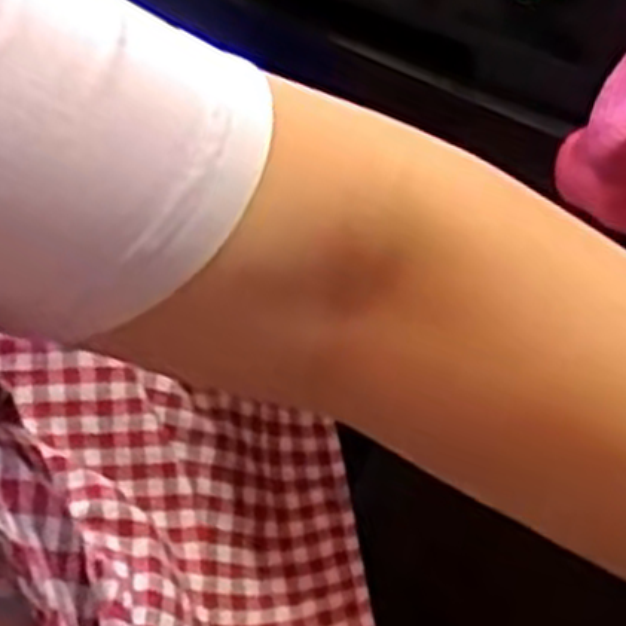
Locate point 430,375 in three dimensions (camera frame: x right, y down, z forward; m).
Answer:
(0.029, 0.015, 0.294)

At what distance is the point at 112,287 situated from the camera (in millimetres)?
270

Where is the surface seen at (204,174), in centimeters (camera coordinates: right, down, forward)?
(-2.4, -3.1, 26.5)

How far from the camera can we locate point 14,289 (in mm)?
268

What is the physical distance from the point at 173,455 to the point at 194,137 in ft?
1.281

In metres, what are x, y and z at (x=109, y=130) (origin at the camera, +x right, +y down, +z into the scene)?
(-0.043, -0.039, 0.254)

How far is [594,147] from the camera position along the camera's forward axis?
17.87 inches

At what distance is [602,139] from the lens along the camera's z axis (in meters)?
0.448

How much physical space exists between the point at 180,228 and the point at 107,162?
0.022 metres

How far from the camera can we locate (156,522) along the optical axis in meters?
0.612

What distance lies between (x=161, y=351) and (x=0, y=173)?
74 mm

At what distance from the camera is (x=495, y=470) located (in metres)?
0.302

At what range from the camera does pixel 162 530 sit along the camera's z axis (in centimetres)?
61.1

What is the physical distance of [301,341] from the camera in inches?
11.71

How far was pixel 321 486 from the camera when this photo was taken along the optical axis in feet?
2.278
